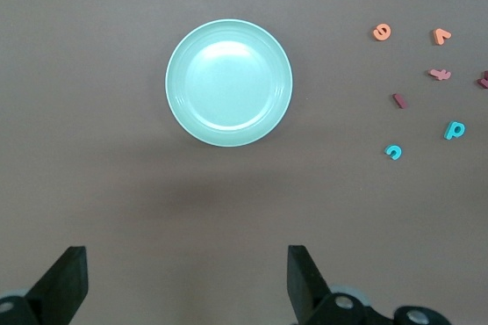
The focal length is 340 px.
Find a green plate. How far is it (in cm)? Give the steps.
Pixel: (229, 78)
Endpoints: (228, 19), (228, 146)
Span in pixels = 146 - 19 = 127 px
True span ~ 19.6 cm
Distance = focal length * true span / span in pixels = 340 * 19.6 / 127 = 52.5 cm
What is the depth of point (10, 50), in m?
0.540
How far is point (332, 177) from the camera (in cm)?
57.9
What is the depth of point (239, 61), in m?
0.540
